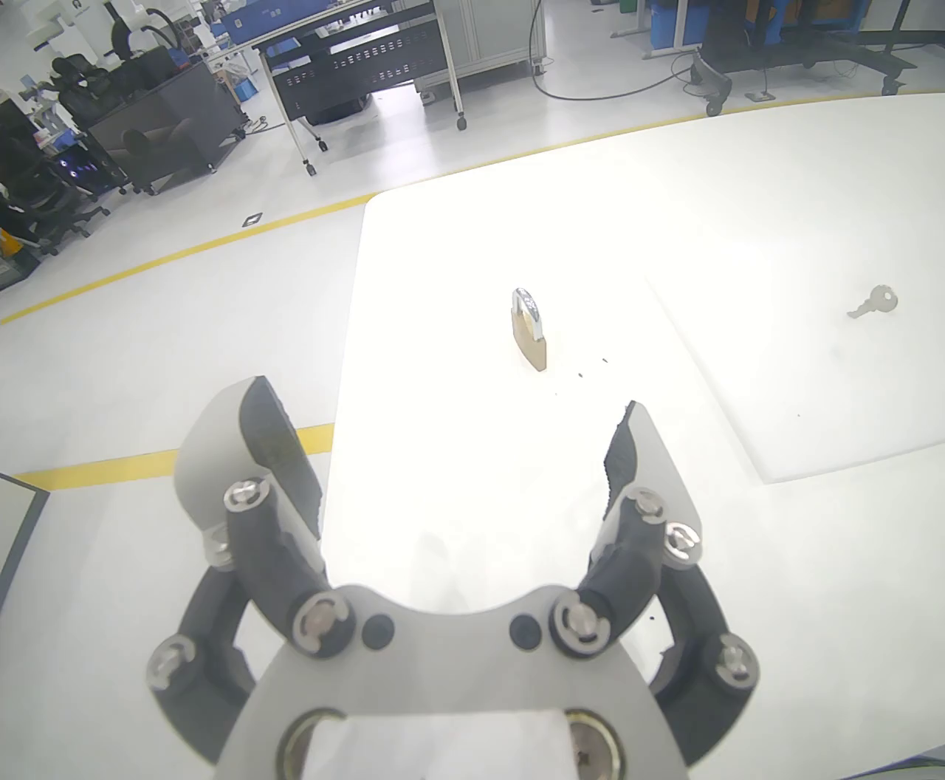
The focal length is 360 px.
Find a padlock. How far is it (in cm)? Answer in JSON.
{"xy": [530, 328], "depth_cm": 25.9}
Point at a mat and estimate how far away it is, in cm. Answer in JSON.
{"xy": [811, 384], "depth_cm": 22.7}
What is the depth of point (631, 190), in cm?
37.9
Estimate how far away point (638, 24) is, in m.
2.695
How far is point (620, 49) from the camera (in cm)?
244.3
